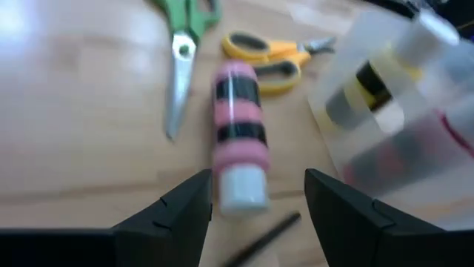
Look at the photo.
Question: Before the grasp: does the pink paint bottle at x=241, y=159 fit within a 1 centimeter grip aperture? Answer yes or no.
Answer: No

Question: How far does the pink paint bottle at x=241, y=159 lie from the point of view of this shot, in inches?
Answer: I'd say 4.9 inches.

